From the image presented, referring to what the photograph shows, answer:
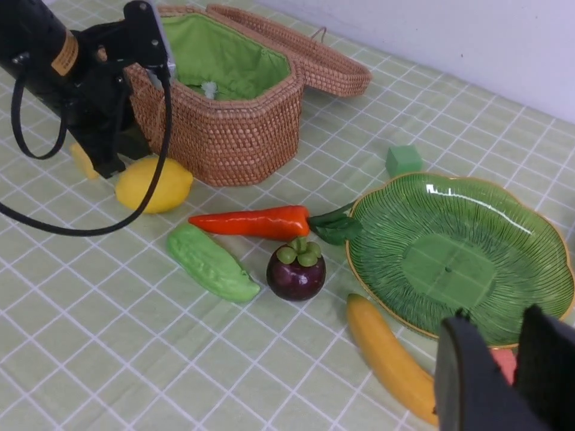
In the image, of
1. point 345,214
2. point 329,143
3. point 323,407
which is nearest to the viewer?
point 323,407

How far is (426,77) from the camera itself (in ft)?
3.034

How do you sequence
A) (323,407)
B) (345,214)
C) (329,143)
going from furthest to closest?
(329,143) > (345,214) > (323,407)

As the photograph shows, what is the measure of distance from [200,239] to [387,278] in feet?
0.704

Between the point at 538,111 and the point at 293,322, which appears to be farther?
the point at 538,111

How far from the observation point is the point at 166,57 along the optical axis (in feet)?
1.619

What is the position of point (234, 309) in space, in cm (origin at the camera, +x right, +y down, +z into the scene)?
(-5.7, 10.1, 58.3)

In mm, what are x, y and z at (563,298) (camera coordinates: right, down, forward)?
(292, 88, 579)

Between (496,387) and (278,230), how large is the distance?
21.35 inches

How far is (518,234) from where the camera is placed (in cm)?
65.0

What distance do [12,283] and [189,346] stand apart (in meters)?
0.213

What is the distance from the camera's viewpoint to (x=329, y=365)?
54.3 centimetres

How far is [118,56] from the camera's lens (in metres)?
0.480

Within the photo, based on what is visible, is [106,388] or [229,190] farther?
[229,190]

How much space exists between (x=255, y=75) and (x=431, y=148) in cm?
27.4

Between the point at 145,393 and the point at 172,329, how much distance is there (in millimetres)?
72

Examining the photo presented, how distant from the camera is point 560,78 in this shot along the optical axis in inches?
32.36

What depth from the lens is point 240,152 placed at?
0.665 meters

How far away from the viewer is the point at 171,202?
2.095 ft

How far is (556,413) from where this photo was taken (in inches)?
4.19

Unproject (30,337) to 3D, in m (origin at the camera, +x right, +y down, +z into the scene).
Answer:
(-0.259, 0.124, 0.548)

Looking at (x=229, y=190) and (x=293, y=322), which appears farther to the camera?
(x=229, y=190)

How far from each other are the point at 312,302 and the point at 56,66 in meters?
0.340
